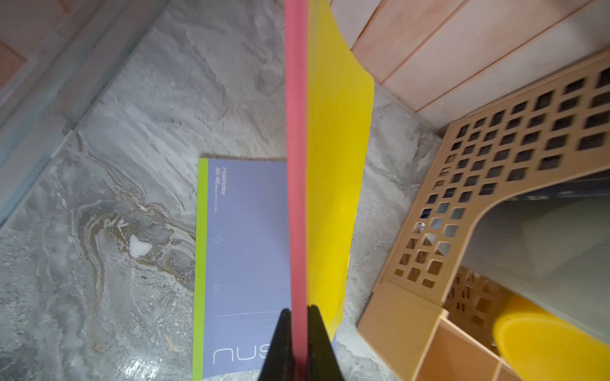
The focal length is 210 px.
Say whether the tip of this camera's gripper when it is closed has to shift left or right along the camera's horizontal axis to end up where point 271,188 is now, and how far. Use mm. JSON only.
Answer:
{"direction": "left", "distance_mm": 33}

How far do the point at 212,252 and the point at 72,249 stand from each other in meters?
0.124

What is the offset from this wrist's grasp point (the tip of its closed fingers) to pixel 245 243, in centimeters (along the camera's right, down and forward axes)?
(-6.0, 0.0, 14.2)

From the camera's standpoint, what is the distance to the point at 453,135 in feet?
0.990

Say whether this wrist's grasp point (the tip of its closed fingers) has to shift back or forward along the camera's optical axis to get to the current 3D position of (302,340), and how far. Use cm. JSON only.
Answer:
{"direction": "back", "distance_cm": 2.7}

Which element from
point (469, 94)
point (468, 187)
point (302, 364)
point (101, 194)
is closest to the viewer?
point (302, 364)

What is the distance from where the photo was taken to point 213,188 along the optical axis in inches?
9.18

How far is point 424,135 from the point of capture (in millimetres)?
311

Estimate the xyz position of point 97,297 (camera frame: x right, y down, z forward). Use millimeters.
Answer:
(-190, 91, 201)

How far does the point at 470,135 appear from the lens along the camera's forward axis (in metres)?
0.275

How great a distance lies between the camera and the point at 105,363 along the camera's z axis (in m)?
0.198

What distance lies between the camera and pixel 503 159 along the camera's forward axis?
0.716 feet

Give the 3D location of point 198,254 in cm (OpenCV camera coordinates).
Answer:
(-10.6, 5.9, 22.5)

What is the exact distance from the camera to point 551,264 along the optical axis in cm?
16.3

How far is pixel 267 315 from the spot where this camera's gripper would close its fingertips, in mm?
164

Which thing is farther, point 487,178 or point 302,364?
point 487,178

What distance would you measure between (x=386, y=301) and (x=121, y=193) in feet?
0.983

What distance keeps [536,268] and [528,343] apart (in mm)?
56

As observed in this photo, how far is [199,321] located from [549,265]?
31.0 centimetres

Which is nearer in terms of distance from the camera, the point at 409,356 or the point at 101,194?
the point at 409,356

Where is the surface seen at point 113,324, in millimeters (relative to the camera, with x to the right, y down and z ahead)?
(-176, 115, 202)

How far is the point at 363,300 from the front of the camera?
0.269 m

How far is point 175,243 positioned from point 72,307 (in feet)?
0.322

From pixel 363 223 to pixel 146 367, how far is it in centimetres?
27.0

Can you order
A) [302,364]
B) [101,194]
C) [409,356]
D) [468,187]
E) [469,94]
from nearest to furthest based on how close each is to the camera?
[302,364]
[409,356]
[101,194]
[468,187]
[469,94]

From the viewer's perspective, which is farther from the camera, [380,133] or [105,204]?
[380,133]

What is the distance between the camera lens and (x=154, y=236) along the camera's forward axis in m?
0.216
